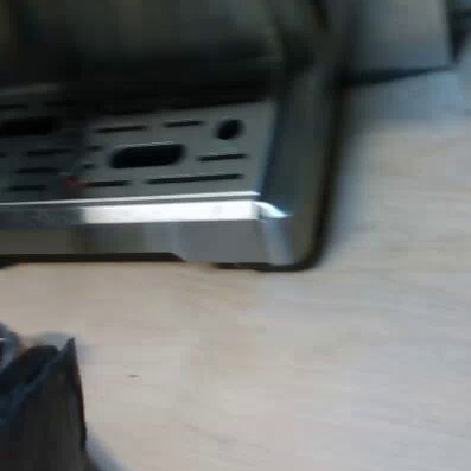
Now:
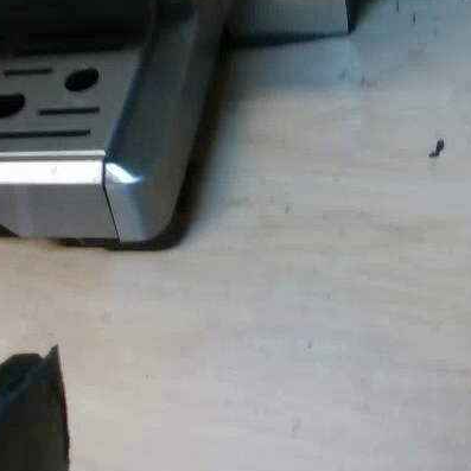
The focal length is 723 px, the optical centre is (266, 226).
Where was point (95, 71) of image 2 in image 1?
[239, 121]
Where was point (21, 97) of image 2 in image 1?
[181, 146]
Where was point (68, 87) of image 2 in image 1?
[218, 135]
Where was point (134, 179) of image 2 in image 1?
[282, 214]
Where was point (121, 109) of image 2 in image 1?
[266, 155]
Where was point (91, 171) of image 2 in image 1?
[247, 209]
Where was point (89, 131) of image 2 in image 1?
[240, 174]
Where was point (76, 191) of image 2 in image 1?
[234, 225]
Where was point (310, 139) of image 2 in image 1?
[424, 168]
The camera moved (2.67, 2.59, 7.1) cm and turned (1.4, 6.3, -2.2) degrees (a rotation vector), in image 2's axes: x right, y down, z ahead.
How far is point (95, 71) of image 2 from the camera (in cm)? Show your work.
Same point in image 1: (239, 121)
Lens distortion: small
Without the rotation = (239, 121) rotated by (-1.4, -6.3, 2.2) degrees = (163, 136)
Parallax in x = 163 - 95 = 68 px
Pixels from centre = 163 - 266 = -103 px
Depth = (focal length * move right - pixels from centre * move ahead) / parallax = (723 * 2.67 - (-103) * 7.1) / 68 = (1930.41 - (-731.3)) / 68 = 2661.71 / 68 = 39.1 cm
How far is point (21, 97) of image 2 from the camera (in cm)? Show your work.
Same point in image 1: (181, 146)
Lens distortion: small
Without the rotation = (181, 146) rotated by (-1.4, -6.3, 2.2) degrees = (102, 158)
Parallax in x = 102 - 21 = 81 px
Pixels from centre = 102 - 266 = -164 px
Depth = (focal length * move right - pixels from centre * move ahead) / parallax = (723 * 2.67 - (-164) * 7.1) / 81 = (1930.41 - (-1164.4)) / 81 = 3094.81 / 81 = 38.2 cm
